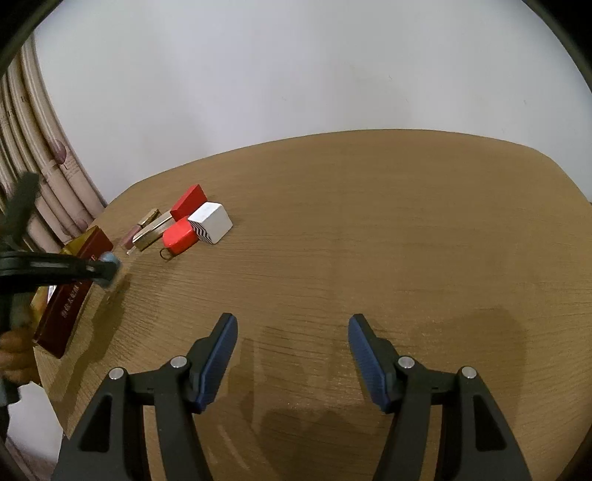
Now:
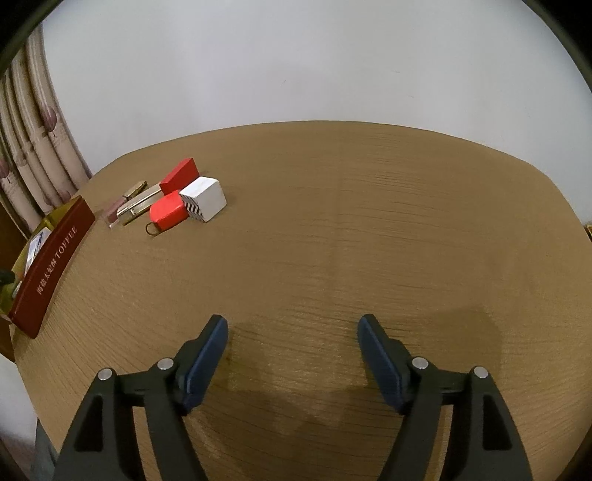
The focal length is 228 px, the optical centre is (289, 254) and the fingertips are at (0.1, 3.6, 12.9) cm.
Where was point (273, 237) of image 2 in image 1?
[278, 253]
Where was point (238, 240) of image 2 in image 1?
[246, 257]
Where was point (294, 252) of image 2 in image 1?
[297, 266]
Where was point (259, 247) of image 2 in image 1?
[265, 263]
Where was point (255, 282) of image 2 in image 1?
[262, 294]
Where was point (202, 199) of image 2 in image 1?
[209, 223]
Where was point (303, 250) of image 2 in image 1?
[306, 263]
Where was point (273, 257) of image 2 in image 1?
[278, 271]
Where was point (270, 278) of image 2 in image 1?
[276, 290]
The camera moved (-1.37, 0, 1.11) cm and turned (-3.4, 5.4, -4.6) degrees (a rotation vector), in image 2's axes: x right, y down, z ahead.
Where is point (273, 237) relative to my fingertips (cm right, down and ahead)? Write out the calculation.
Same point in image 1: (278, 253)
Lens distortion: small
Corrected for the turn = (278, 253) rotated by (3.4, -5.4, 4.6) degrees = (257, 238)
Shift in x = 257 - 273 = -16 px
Pixels from centre = 257 - 289 = -32 px
Depth = (focal length * move right - pixels from centre * move ahead) / shift = (228 * (-1.37) - (-32) * 1.11) / (-16) = (-312.36 - (-35.52)) / (-16) = -276.84 / (-16) = 17.3 cm
Right of the camera = (x - centre x) * depth / focal length = (273 - 289) * 17.3 / 228 = -1.2 cm
Down from the camera = (y - centre y) * depth / focal length = (237 - 254) * 17.3 / 228 = -1.3 cm
From the fingertips = (right, down, depth) - fingertips = (-1.2, -1.3, 17.3) - (0.1, 3.6, 12.9) = (-1.3, -4.9, 4.4) cm
Would closing now pinch that exact spot? no
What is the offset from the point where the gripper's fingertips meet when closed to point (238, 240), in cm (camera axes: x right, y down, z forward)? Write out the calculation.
Same point in image 1: (246, 257)
Lens distortion: small
Corrected for the turn = (246, 257) rotated by (3.4, -5.4, 4.6) degrees = (224, 239)
Shift in x = 224 - 238 = -14 px
Pixels from centre = 224 - 289 = -65 px
Depth = (focal length * move right - pixels from centre * move ahead) / shift = (228 * (-1.37) - (-65) * 1.11) / (-14) = (-312.36 - (-72.15)) / (-14) = -240.21 / (-14) = 17.2 cm
Right of the camera = (x - centre x) * depth / focal length = (238 - 289) * 17.2 / 228 = -3.8 cm
Down from the camera = (y - centre y) * depth / focal length = (240 - 254) * 17.2 / 228 = -1.1 cm
From the fingertips = (right, down, depth) - fingertips = (-3.8, -1.1, 17.2) - (0.1, 3.6, 12.9) = (-3.9, -4.7, 4.3) cm
Would closing now pinch that exact spot? no
